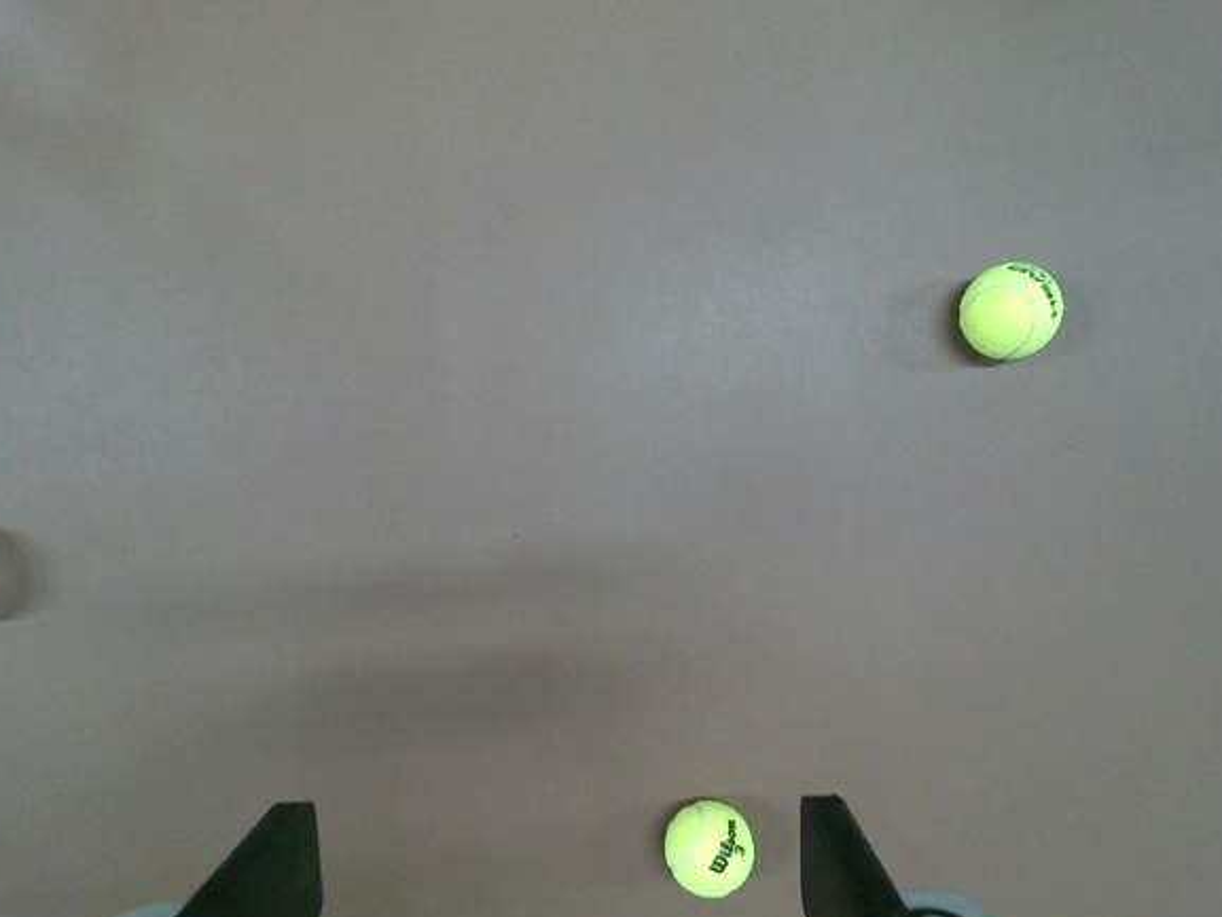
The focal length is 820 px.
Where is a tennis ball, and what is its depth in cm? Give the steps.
Pixel: (710, 852)
Edge pixels: (709, 801), (709, 896)
Size in the image = 896 - 801 = 95 px
Physical size ≈ 6.7 cm
Distance = focal length · physical size / size in the image = 820 · 6.7 / 95 = 57.8 cm
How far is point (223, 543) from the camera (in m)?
0.65
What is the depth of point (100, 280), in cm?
62.7
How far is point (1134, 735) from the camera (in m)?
0.64
